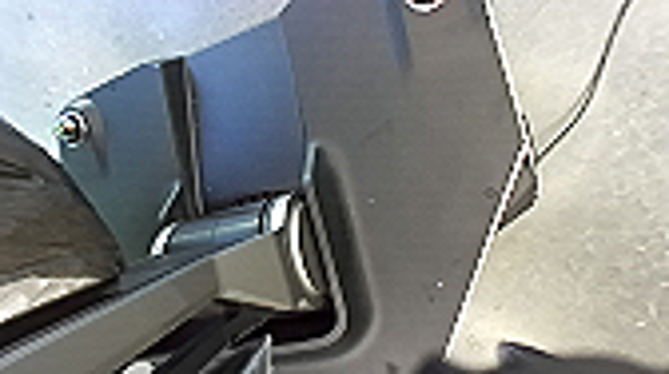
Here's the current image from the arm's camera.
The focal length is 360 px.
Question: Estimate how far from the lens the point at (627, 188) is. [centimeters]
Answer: 57.8 cm.

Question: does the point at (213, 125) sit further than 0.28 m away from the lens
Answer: Yes.

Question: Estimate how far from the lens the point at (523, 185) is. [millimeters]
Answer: 386 mm.

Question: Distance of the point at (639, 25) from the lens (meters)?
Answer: 0.547 m.

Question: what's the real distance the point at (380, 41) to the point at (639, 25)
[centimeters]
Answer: 44.7 cm.

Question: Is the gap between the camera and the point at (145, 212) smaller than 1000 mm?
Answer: Yes.

